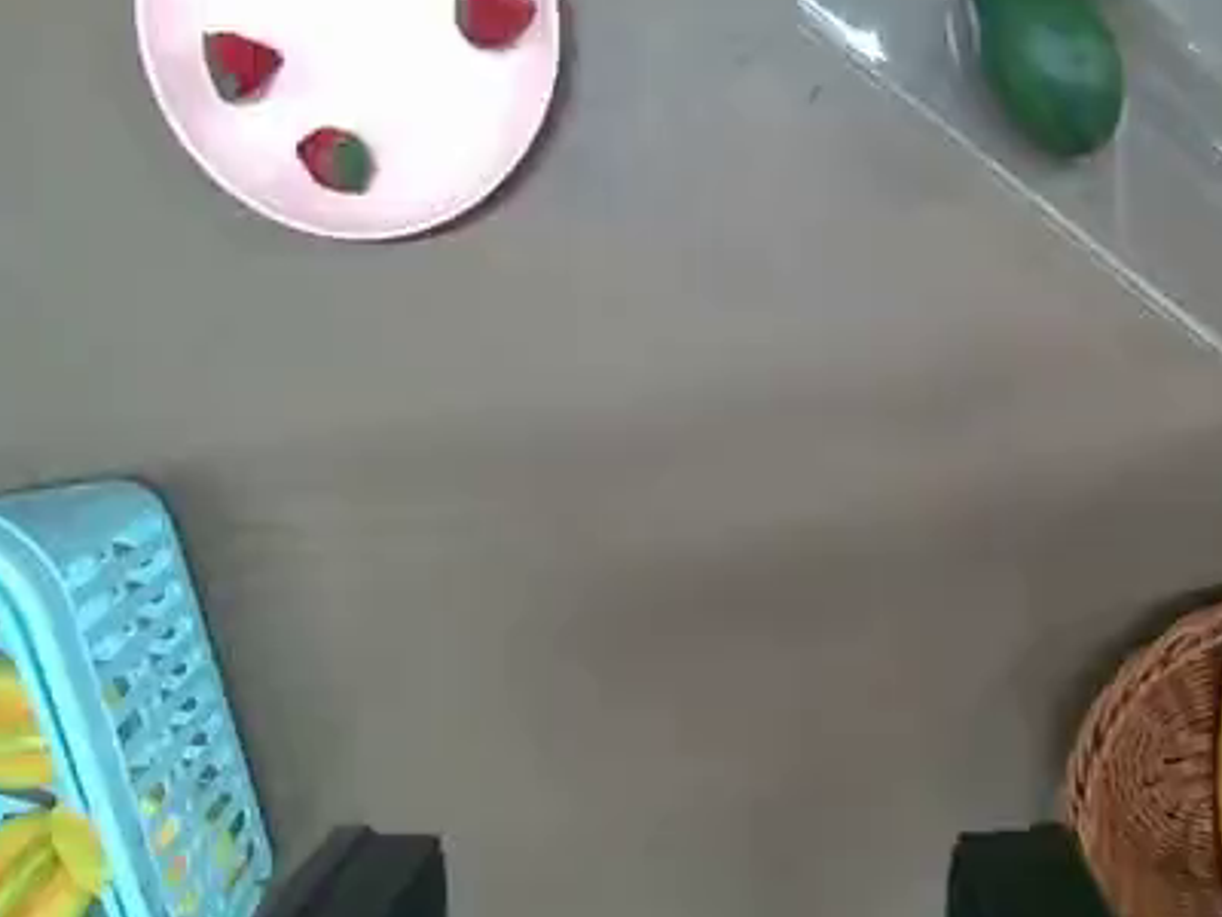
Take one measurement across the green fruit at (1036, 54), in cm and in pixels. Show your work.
Physical size ≈ 5.4 cm
Endpoints: (991, 85), (1097, 14)
Size in the image = sqrt((1097 - 991)^2 + (85 - 14)^2) = 128 px
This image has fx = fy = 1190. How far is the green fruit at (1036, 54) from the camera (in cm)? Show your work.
Depth = focal length * physical size / size in the image = 1190 * 5.4 / 128 = 50.2 cm
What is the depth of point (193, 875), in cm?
57.0
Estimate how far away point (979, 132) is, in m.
0.602
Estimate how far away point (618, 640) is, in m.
0.662
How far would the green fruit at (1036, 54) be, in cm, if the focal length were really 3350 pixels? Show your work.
Depth = focal length * physical size / size in the image = 3350 * 5.4 / 128 = 141.3 cm
